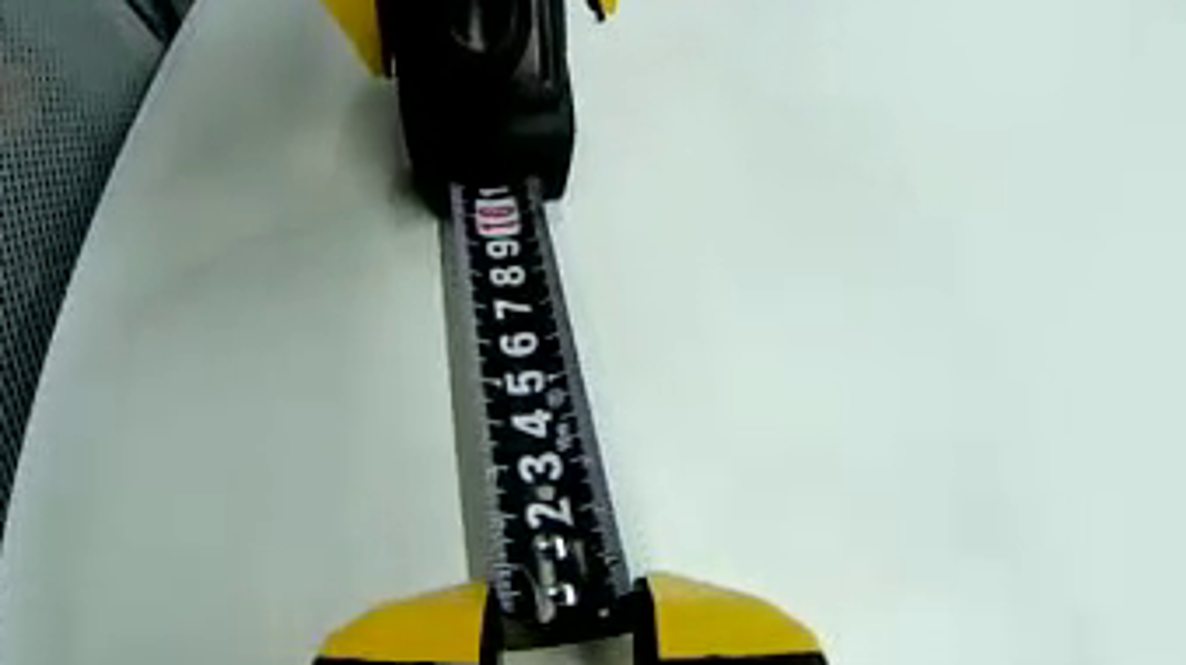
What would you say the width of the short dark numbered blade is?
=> The short dark numbered blade has a width of 2.4 cm.
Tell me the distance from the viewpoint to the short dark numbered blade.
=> In camera coordinates, the short dark numbered blade has a depth of 11.5 cm.
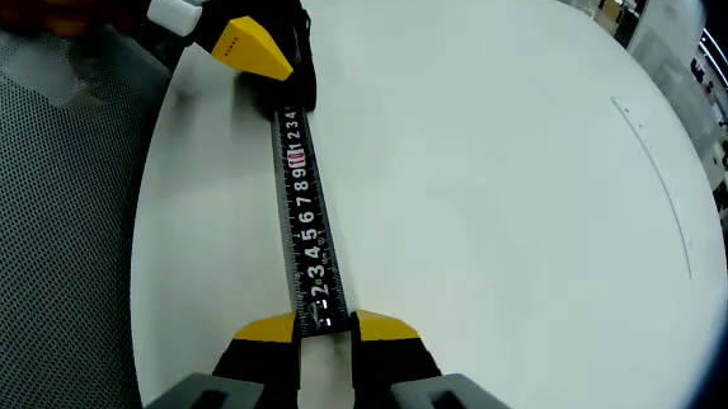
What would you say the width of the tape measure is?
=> The tape measure has a width of 2.3 cm.
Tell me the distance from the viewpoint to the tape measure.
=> In camera coordinates, the tape measure has a depth of 11.0 cm.
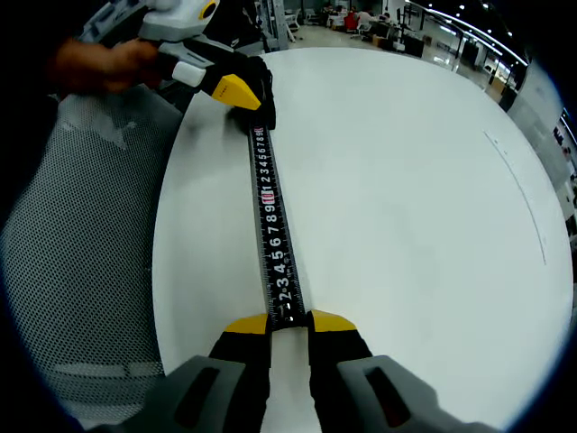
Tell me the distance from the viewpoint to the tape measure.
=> In camera coordinates, the tape measure has a depth of 11.0 cm.
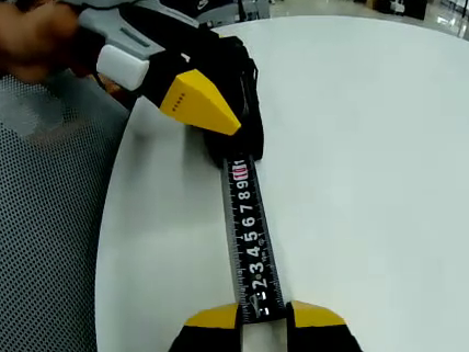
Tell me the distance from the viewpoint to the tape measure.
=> In camera coordinates, the tape measure has a depth of 11.1 cm.
